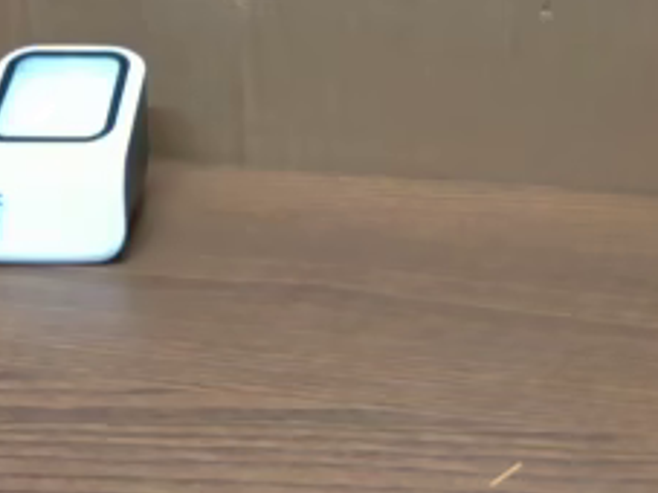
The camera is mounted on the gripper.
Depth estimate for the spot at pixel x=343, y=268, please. Roughly 53.0cm.
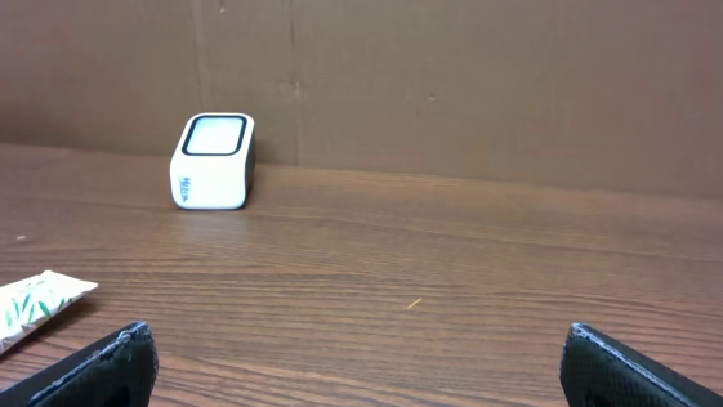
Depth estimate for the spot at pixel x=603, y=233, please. Roughly 49.9cm.
